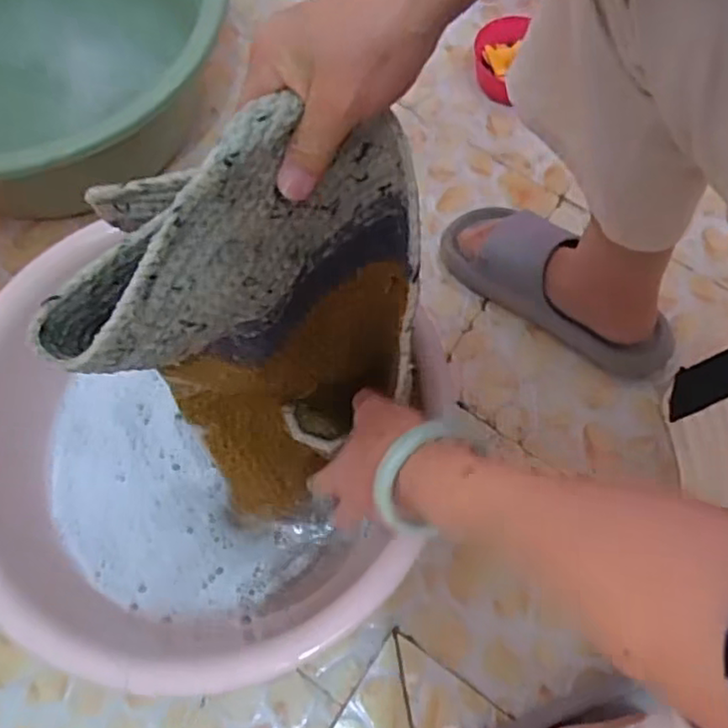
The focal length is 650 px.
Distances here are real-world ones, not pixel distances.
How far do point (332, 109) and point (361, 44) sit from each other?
0.105ft

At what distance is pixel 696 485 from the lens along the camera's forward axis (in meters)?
0.644

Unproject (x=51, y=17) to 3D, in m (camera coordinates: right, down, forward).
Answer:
(-0.358, -0.397, 0.742)

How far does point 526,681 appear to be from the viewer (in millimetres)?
586

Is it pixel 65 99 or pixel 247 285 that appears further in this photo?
pixel 65 99

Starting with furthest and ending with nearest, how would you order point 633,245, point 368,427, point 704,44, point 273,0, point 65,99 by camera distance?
point 273,0 > point 65,99 > point 633,245 > point 368,427 > point 704,44

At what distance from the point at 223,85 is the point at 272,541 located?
0.572 m

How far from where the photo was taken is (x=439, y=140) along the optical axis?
2.618 ft

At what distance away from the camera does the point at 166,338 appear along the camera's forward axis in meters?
0.361

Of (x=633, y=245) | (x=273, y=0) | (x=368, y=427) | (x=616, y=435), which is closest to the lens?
(x=368, y=427)

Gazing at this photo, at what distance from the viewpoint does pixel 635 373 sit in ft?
2.242

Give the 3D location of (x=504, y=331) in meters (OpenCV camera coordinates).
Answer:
(0.156, -0.036, 0.719)

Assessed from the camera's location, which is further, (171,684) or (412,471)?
(171,684)

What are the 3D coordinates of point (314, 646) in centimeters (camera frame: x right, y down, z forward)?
(-3.5, 19.8, 45.5)

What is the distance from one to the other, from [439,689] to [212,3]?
0.676 meters

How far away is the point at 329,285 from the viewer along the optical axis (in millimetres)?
451

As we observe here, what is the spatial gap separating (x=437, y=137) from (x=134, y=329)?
0.573 metres

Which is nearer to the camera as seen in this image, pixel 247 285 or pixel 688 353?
pixel 247 285

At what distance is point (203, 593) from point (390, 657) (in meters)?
0.180

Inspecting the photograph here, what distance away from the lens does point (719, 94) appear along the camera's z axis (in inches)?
14.22

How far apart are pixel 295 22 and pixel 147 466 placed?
426mm

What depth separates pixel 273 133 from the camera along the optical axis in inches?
12.57

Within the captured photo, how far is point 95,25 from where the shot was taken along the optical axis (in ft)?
2.447
